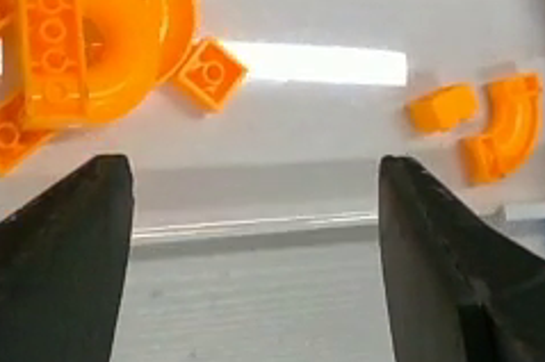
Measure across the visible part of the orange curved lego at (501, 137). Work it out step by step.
Physical size ~ 3.3 cm
Opposite edges: (501, 78), (501, 176)
Size in the image = 176 - 78 = 98 px
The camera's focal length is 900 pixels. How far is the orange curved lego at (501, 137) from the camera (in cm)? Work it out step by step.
Distance = focal length * physical size / size in the image = 900 * 3.3 / 98 = 30.3 cm
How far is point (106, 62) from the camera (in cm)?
23.7
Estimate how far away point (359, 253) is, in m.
0.284
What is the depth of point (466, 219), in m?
0.112
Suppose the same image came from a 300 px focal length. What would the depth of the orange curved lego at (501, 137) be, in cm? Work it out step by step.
Distance = focal length * physical size / size in the image = 300 * 3.3 / 98 = 10.1 cm
